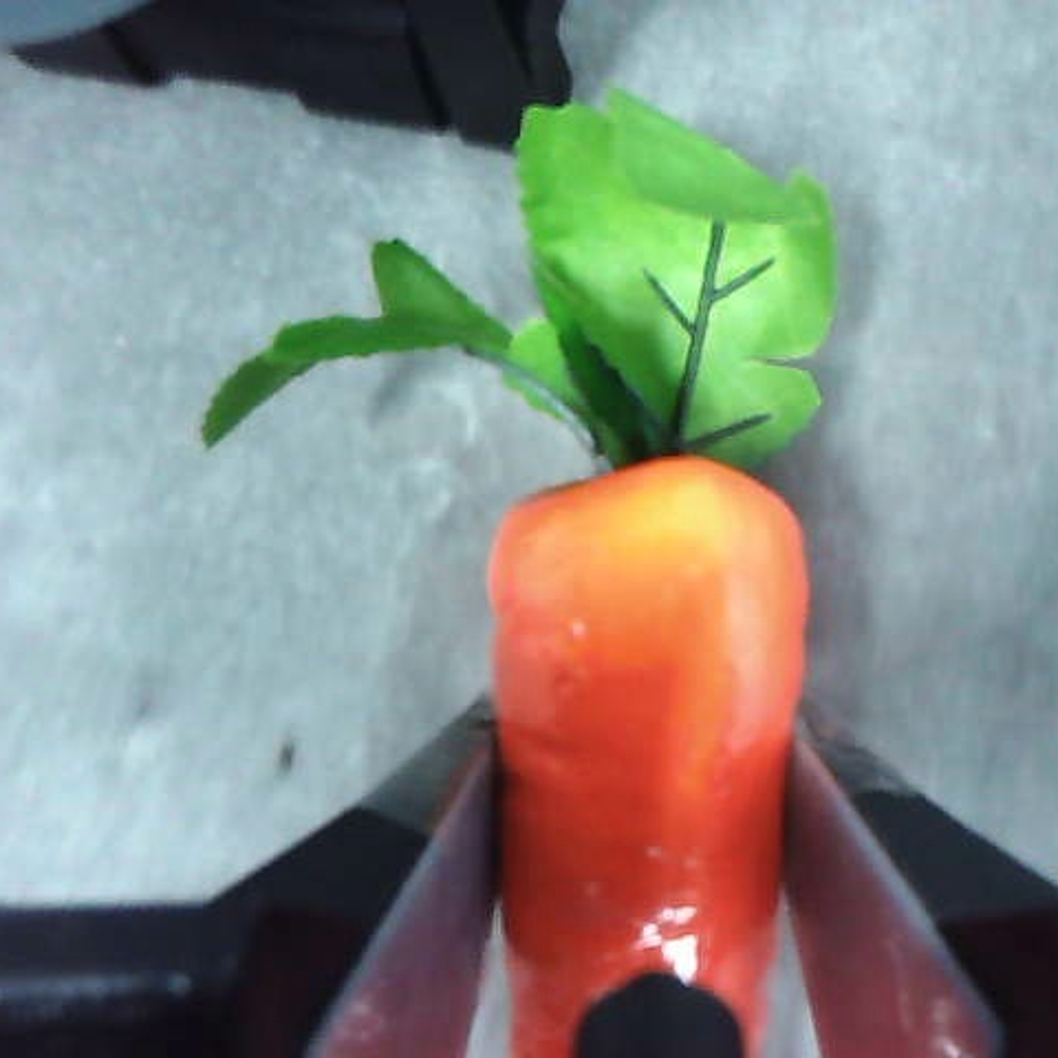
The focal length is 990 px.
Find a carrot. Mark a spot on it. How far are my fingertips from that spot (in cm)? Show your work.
Where the fingertips would meet: at (642, 717), depth ≈ 13.4 cm
Carrot: at (649, 585), depth ≈ 10.4 cm
Ahead = object depth - fingertip depth = 10.4 - 13.4 = -3.0 cm
Right of the fingertips ≈ 0.1 cm
Down from the fingertips ≈ -2.0 cm
Total distance = sqrt(ahead^2 + right^2 + down^2) = sqrt((-3.0)^2 + 0.1^2 + (-2.0)^2) = 3.6 cm
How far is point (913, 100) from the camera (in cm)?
15.3
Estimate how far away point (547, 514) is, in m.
0.11
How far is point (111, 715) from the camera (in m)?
0.15
